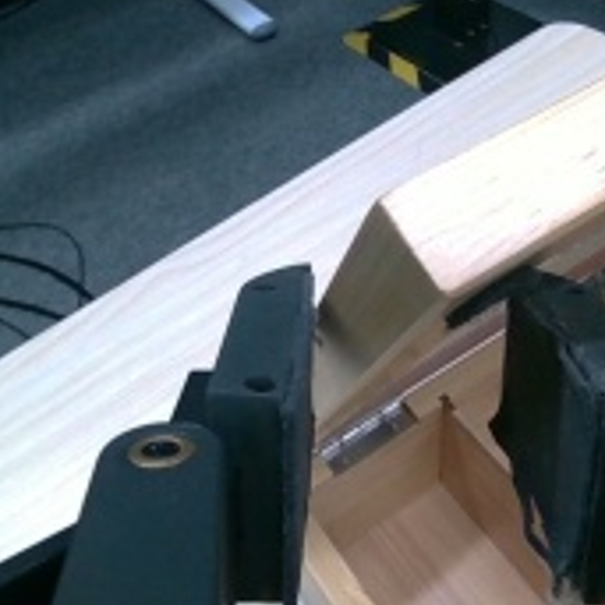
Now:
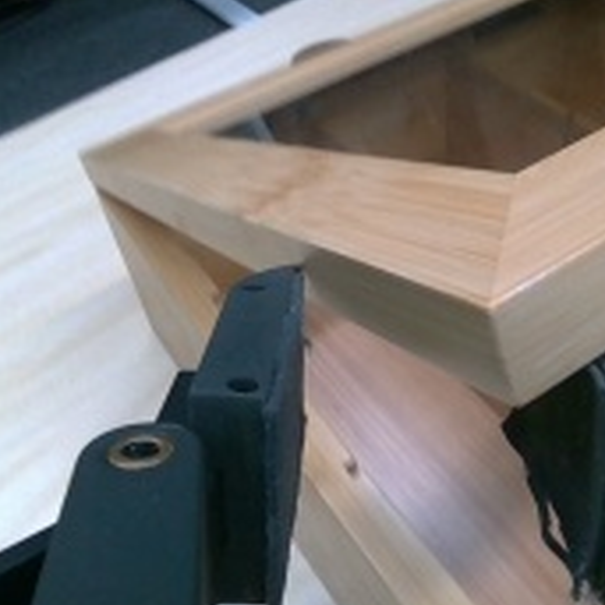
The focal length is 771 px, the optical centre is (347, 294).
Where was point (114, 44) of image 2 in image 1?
[116, 40]
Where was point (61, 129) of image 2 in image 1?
[147, 297]
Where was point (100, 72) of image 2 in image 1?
[103, 72]
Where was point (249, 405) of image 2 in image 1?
on the gripper
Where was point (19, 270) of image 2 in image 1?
hidden
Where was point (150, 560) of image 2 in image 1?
on the gripper
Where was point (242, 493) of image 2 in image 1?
on the gripper
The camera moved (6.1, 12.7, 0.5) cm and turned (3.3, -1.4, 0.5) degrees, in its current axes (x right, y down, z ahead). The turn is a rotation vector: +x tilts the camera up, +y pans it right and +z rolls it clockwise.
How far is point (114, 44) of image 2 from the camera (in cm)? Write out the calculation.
Match in image 1: (116, 40)
Lens distortion: small
Without the rotation = (116, 40) rotated by (-3.3, 1.4, -0.5) degrees = (138, 92)
Shift in y = 92 - 44 = 48 px
Pixels from centre = 92 - 294 = -202 px
Depth = (focal length · move down - pixels from centre · move ahead) / shift = (771 · 12.7 - (-202) · 0.5) / 48 = (9791.7 - (-101)) / 48 = 9892.7 / 48 = 206.1 cm
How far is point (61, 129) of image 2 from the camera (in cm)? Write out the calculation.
Match in image 1: (147, 297)
Lens distortion: small
Without the rotation = (147, 297) rotated by (-3.3, 1.4, -0.5) degrees = (167, 343)
Shift in y = 343 - 129 = 214 px
Pixels from centre = 343 - 294 = 49 px
Depth = (focal length · move down - pixels from centre · move ahead) / shift = (771 · 12.7 - 49 · 0.5) / 214 = (9791.7 - 24.5) / 214 = 9767.2 / 214 = 45.6 cm
